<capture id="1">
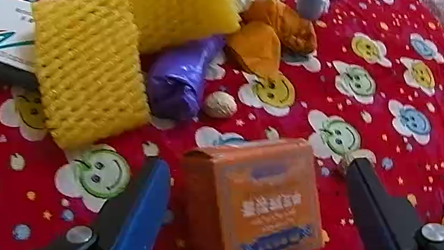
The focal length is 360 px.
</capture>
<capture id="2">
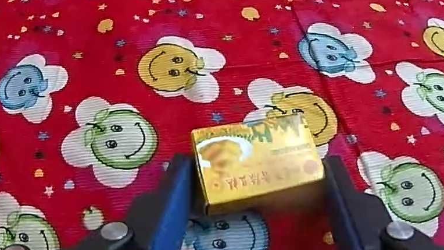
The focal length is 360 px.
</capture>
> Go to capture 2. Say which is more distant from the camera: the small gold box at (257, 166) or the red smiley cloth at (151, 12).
Probably the red smiley cloth.
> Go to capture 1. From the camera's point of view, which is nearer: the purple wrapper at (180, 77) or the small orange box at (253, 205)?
It looks like the small orange box is nearer.
